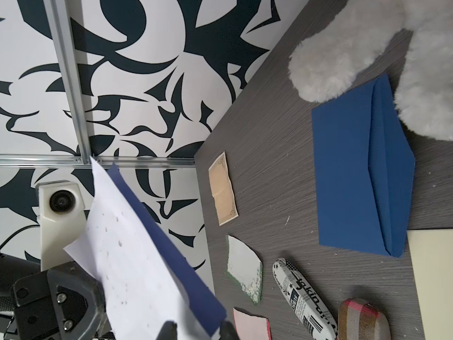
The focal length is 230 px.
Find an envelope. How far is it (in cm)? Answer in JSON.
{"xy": [364, 159], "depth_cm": 32.9}
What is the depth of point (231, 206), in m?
0.69
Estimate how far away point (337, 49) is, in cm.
23.9
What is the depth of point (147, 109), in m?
0.66
